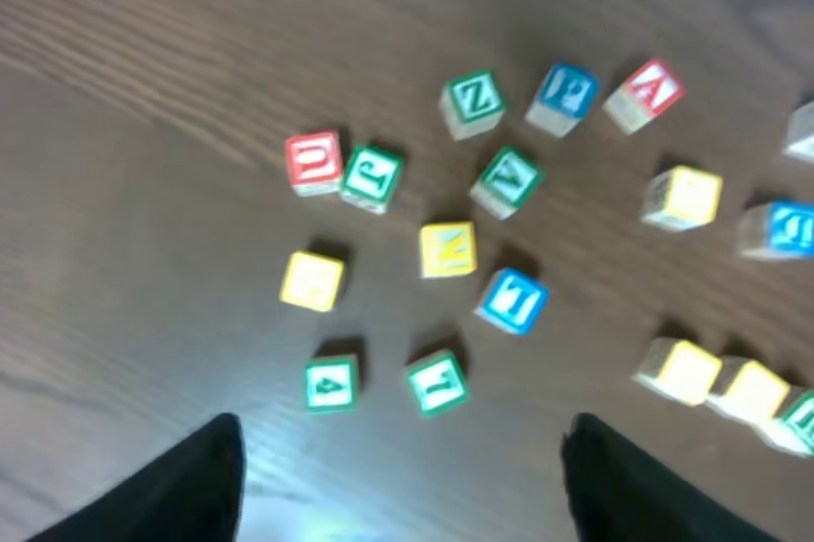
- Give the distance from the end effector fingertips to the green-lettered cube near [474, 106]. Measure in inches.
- 10.1 inches
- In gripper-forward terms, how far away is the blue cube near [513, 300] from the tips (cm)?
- 18.8 centimetres
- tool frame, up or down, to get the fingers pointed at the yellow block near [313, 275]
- down
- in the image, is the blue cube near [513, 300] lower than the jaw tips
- no
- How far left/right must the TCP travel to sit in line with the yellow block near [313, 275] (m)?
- 0.051 metres to the left
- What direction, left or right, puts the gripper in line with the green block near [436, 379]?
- right
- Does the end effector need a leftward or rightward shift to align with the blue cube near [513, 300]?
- right
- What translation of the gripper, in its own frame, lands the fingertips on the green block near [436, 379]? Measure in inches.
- 0.8 inches to the right, 4.6 inches down and 6.5 inches forward
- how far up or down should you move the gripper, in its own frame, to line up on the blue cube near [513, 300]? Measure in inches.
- 3.0 inches down
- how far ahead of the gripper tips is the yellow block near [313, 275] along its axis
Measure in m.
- 0.193 metres
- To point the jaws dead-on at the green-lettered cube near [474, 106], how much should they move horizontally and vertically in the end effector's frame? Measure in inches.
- 1.8 inches to the right and 1.1 inches up
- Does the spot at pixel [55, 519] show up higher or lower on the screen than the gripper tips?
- lower
